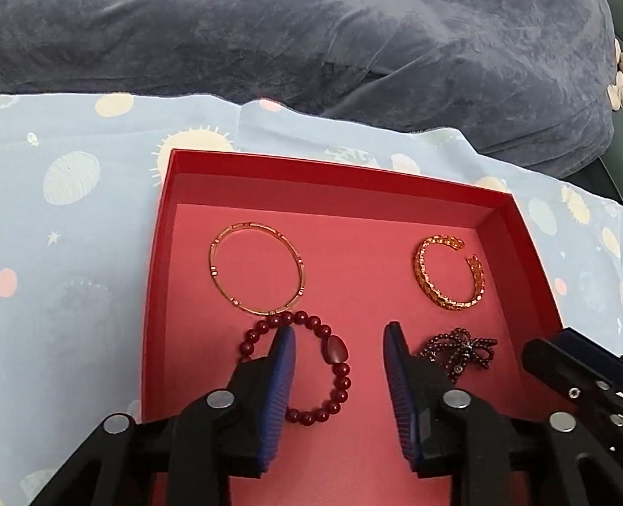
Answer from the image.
does the camera sit more than 40 cm from point (82, 154)
True or false? -> false
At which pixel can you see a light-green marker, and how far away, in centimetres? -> I don't see a light-green marker.
Find out if point (195, 153) is farther than 11 cm from the camera
True or false? -> true
